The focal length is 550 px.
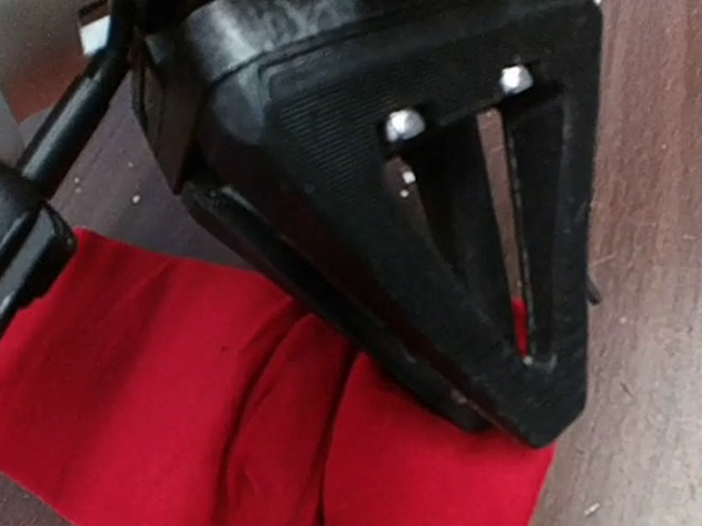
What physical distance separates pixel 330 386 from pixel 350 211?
0.244 feet

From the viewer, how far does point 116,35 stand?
7.7cm

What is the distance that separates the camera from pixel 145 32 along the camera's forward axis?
74 millimetres

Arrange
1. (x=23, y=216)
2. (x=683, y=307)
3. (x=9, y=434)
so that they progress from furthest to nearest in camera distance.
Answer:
(x=9, y=434), (x=683, y=307), (x=23, y=216)

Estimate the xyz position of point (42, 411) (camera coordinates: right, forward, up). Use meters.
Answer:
(-0.096, 0.149, -0.043)

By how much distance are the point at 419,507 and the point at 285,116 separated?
0.079m

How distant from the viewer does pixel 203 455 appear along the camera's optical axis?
131 millimetres

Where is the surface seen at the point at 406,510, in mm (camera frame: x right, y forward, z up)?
(10, 102, -49)

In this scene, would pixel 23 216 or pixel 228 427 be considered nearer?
pixel 23 216

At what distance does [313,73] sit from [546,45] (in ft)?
0.119

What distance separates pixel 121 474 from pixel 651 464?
0.133 metres

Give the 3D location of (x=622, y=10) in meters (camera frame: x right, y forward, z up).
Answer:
(0.105, 0.187, 0.103)

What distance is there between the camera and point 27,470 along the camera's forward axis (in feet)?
0.462

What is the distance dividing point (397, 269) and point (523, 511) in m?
0.062

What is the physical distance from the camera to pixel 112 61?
77 millimetres

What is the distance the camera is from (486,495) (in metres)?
0.100

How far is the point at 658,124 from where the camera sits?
0.154m

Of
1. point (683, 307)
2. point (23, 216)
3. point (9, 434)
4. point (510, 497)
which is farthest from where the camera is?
point (9, 434)

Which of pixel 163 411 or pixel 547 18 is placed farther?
pixel 163 411

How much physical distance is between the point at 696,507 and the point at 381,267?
93mm

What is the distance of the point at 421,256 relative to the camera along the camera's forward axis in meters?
0.072

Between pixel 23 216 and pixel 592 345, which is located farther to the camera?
pixel 592 345

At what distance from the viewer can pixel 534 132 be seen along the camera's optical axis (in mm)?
83
